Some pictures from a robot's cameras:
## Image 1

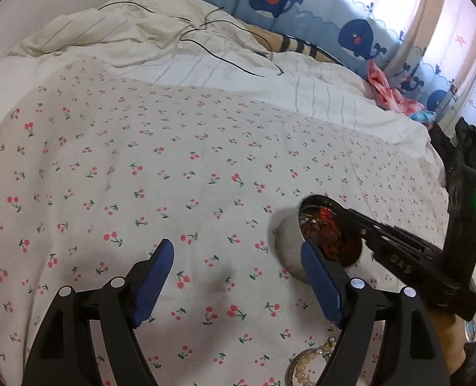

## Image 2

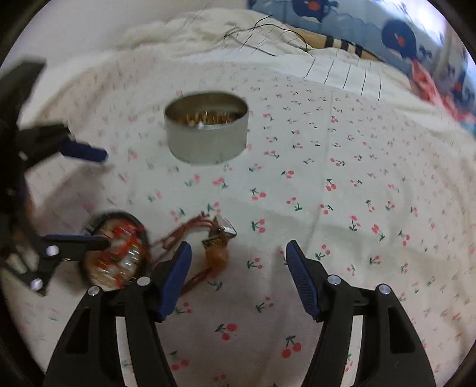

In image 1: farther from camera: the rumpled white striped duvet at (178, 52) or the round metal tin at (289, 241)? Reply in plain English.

The rumpled white striped duvet lies farther out.

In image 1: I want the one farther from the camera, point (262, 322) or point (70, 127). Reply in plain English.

Point (70, 127) is further away.

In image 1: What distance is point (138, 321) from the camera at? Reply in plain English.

Close to 6.1cm.

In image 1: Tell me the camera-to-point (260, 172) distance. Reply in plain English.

Estimated at 27.5cm.

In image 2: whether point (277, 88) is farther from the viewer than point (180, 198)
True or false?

True

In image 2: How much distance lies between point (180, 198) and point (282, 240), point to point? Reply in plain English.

They're about 9.7cm apart.

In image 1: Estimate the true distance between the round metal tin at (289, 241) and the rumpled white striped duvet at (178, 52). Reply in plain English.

It's about 60.6cm.

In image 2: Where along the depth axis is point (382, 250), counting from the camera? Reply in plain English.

The camera is 12.6cm from point (382, 250).

